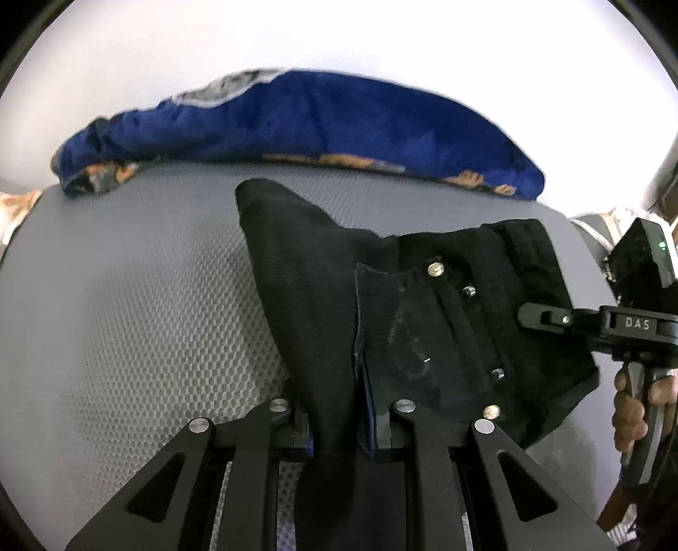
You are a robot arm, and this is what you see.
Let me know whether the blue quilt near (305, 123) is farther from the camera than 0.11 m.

Yep

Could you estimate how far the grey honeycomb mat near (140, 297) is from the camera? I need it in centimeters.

Around 16.0 cm

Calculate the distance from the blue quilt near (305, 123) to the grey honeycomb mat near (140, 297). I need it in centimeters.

Around 22.0 cm

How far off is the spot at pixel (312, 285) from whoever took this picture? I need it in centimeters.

Around 11.9 cm

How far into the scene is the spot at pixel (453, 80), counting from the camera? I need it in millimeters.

Around 276 mm

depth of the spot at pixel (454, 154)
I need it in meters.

Around 0.283 m

